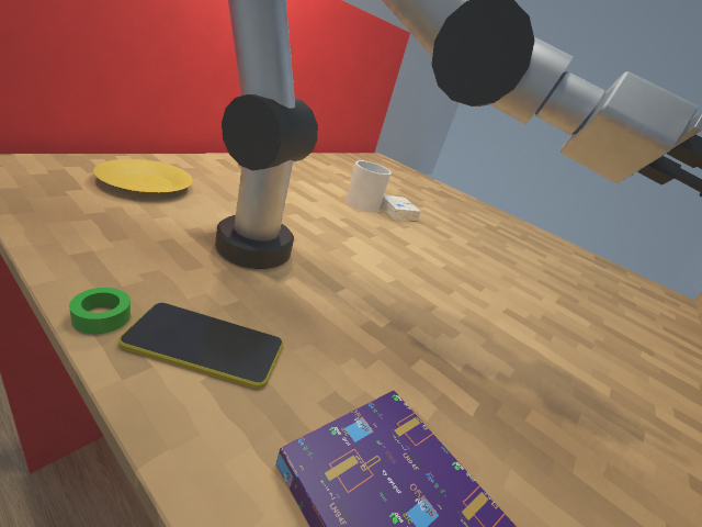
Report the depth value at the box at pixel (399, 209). 821mm.
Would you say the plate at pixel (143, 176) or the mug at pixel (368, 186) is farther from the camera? The mug.
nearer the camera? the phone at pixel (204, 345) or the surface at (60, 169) The phone at pixel (204, 345).
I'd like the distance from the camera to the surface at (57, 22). 593mm.
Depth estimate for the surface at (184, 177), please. 684mm.
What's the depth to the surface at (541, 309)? 649mm.
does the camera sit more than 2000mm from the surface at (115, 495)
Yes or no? No.
